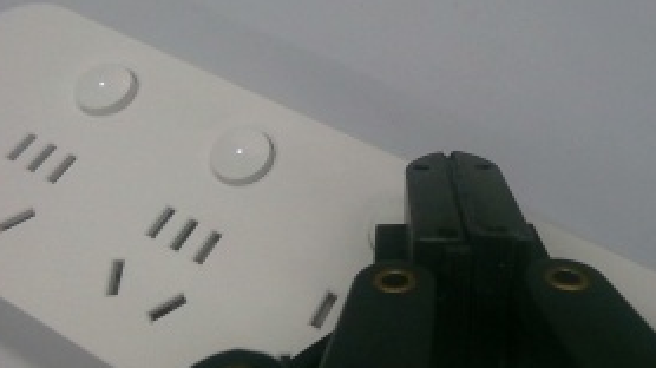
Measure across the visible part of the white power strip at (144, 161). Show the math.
Real size ~ 6.8 cm
Opposite edges: (66, 336), (187, 67)
Size in the image = sqrt((187 - 66)**2 + (336 - 67)**2) = 295 px
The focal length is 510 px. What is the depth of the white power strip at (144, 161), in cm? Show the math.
Distance from the camera = focal length * real size / size in the image = 510 * 6.8 / 295 = 11.8 cm
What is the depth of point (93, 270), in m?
0.11
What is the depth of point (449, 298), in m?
0.08
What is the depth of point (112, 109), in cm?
12.5
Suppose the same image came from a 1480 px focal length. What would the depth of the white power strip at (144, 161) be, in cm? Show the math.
Distance from the camera = focal length * real size / size in the image = 1480 * 6.8 / 295 = 34.1 cm
